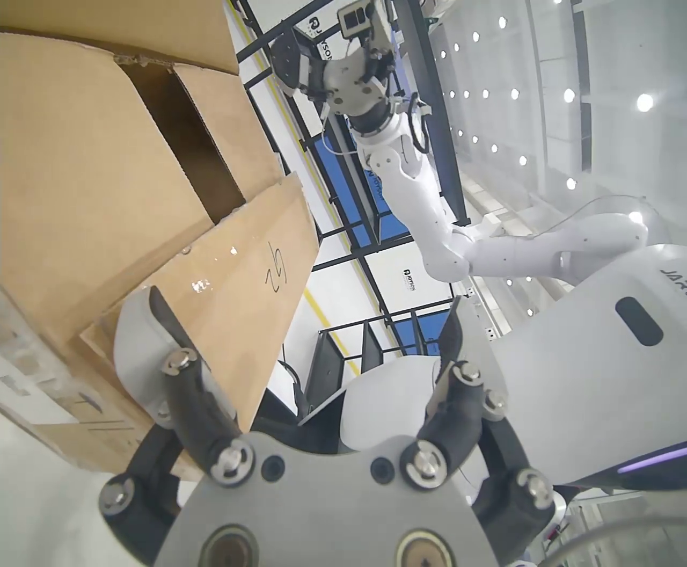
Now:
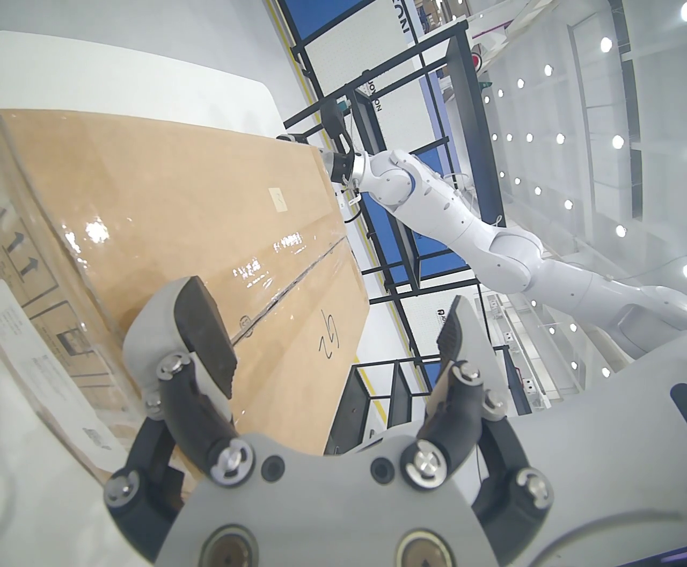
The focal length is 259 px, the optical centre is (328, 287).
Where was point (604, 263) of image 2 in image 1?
[555, 216]
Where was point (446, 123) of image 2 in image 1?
[403, 78]
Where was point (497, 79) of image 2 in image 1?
[453, 32]
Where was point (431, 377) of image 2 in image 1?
[402, 334]
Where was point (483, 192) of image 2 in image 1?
[437, 139]
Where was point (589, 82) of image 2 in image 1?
[542, 35]
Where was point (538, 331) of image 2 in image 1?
[496, 284]
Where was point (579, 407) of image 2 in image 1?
[526, 330]
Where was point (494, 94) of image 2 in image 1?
[450, 48]
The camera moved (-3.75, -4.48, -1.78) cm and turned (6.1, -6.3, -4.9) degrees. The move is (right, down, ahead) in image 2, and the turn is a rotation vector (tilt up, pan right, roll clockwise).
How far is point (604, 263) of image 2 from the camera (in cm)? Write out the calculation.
In image 1: (555, 216)
Lens distortion: too large to triangulate
Estimated depth ≈ 361.7 cm
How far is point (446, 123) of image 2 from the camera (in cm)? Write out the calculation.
In image 1: (403, 78)
Lens distortion: too large to triangulate
Estimated depth ≈ 236.7 cm
